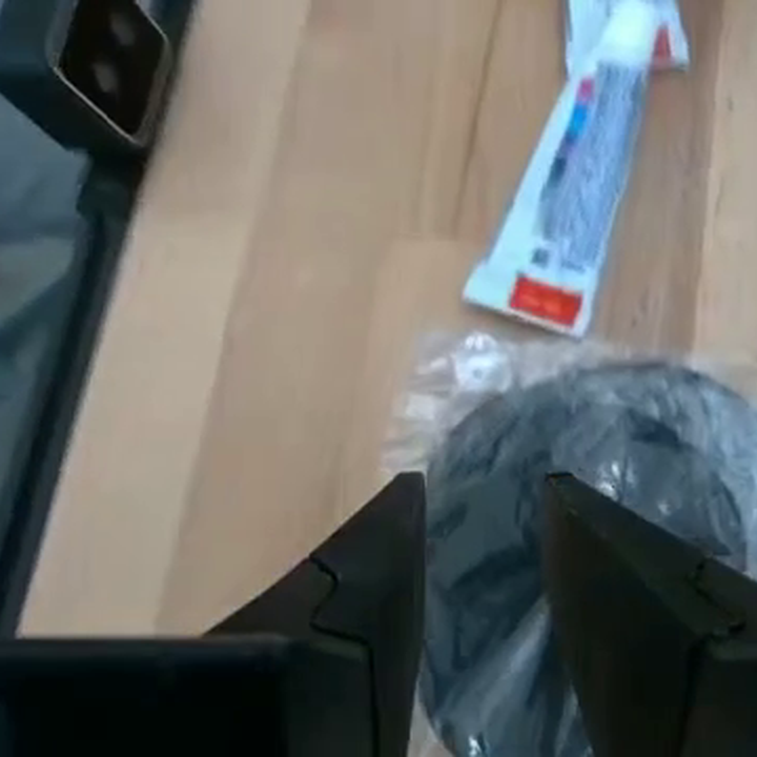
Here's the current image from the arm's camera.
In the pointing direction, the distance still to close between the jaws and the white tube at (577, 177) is 10 centimeters.
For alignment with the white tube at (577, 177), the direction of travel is right.
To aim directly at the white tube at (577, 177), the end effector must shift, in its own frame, up.
